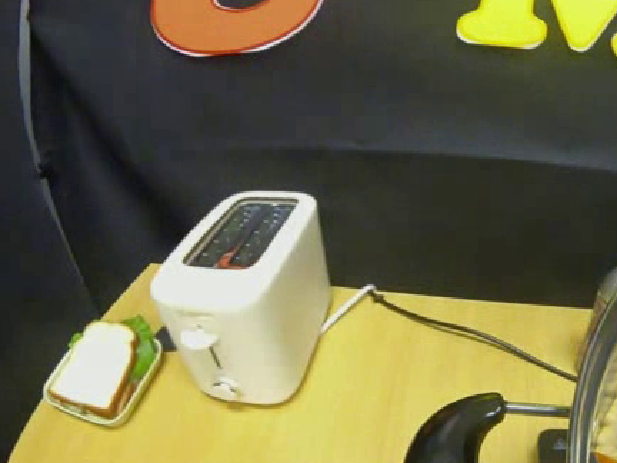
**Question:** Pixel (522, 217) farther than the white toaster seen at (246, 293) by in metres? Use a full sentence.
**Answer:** Along the depth axis, pixel (522, 217) lies beyond the white toaster seen at (246, 293) by 0.201m.

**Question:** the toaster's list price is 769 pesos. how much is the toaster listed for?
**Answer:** 769 pesos

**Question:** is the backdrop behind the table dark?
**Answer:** yes, the backdrop is dark.

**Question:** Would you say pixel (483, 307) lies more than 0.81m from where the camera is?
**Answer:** Nope.

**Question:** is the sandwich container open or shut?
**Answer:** it's open, with the sandwich showing.

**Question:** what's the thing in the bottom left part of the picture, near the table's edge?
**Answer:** it's a sandwich with some lettuce in a small container.

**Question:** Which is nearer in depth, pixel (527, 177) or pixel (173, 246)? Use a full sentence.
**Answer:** For pixel (527, 177) versus pixel (173, 246), closer to the camera is pixel (527, 177).

